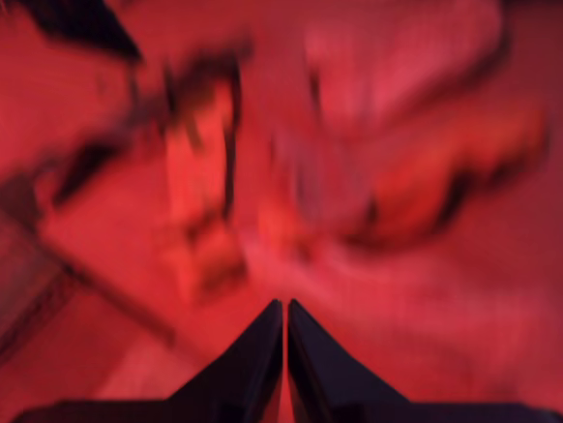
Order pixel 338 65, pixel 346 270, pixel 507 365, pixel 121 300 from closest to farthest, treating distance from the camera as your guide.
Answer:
pixel 507 365
pixel 346 270
pixel 121 300
pixel 338 65

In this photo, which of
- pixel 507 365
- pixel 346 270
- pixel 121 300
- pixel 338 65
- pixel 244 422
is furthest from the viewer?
pixel 338 65

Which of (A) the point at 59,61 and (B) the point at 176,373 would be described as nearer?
(B) the point at 176,373

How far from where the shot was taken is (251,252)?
0.30 metres

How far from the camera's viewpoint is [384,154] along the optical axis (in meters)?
0.36

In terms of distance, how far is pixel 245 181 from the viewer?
0.38 meters

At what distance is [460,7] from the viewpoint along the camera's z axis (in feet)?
1.28

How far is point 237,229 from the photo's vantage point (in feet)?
1.16

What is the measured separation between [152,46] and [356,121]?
29.9 cm

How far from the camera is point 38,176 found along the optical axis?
455 millimetres

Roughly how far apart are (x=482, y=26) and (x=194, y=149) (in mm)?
284

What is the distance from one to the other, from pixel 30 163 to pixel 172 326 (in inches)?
11.02

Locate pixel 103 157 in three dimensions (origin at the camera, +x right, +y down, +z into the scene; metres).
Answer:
(-0.182, -0.055, 0.447)

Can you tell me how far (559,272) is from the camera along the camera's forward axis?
27.1cm

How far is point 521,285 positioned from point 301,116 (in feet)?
0.75

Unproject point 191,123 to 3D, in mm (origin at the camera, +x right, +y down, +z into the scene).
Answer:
(-85, -83, 415)

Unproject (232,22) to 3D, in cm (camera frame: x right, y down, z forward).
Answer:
(-5.8, -22.2, 52.3)

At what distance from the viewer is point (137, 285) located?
13.60 inches

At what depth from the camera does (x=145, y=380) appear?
1.049 ft

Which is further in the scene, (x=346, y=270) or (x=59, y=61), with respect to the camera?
(x=59, y=61)

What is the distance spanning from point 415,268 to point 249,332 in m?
0.15

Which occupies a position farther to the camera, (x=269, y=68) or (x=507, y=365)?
(x=269, y=68)

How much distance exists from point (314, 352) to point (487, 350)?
0.15 meters
